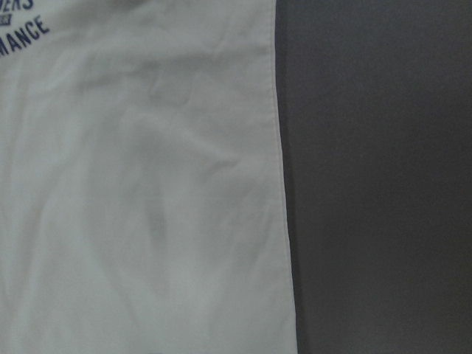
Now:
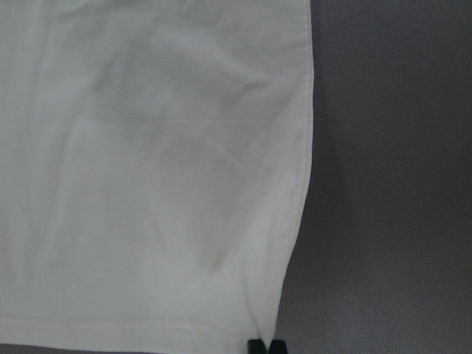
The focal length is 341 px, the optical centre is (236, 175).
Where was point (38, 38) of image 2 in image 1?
[13, 117]
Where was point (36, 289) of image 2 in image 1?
out of view
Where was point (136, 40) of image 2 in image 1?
[108, 120]
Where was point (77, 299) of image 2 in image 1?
out of view
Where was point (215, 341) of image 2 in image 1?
out of view
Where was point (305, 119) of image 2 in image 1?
[275, 197]
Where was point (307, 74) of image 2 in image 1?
[276, 153]
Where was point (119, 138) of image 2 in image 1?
[91, 214]
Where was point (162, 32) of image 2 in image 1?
[133, 111]
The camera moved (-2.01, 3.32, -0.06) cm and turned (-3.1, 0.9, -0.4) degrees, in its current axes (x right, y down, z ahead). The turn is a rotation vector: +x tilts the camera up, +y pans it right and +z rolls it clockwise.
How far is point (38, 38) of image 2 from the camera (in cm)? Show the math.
Same point in image 1: (13, 117)
Lens distortion: small
With the camera's turn undone = (13, 117) rotated by (3.1, -0.9, 0.4) degrees = (3, 95)
Parallax in y = 95 - 38 = 57 px
Pixels from centre = 95 - 175 = -80 px
Depth = (focal length * move down - pixels from centre * move ahead) / parallax = (341 * 3.32 - (-80) * (-0.06)) / 57 = (1132.12 - 4.8) / 57 = 1127.32 / 57 = 19.8 cm
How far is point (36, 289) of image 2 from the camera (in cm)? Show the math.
Same point in image 1: out of view, so can't triangulate
Depth ~ 22.0 cm
